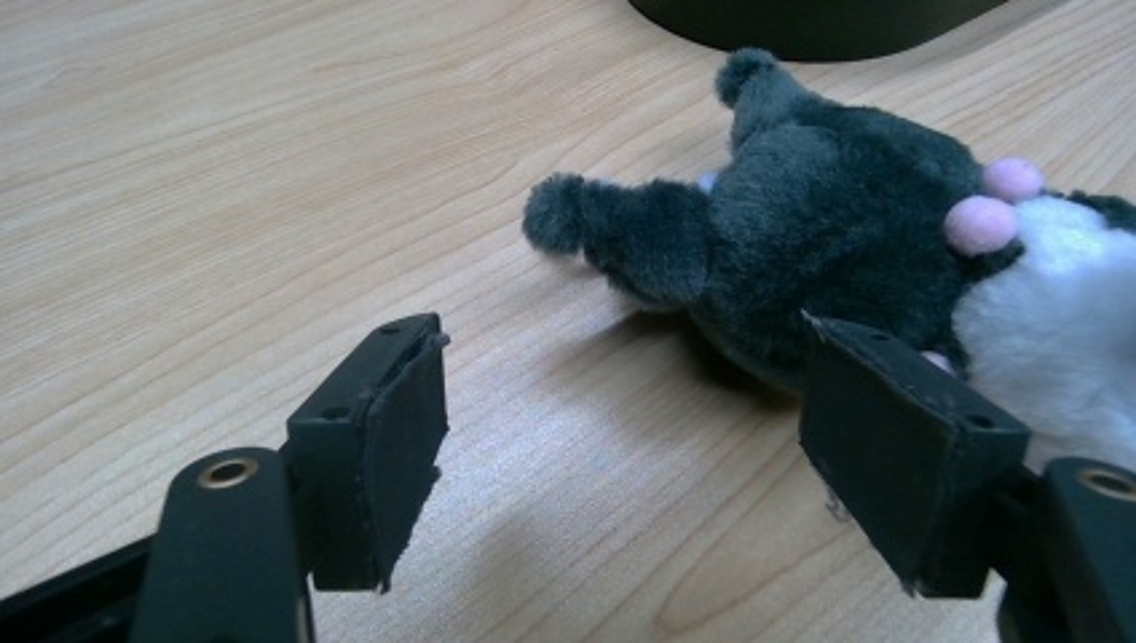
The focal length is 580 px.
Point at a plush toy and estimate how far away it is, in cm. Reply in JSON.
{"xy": [802, 234], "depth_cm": 10.7}
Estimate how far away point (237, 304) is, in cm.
16.0
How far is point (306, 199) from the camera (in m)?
0.183
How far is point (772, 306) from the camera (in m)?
0.110
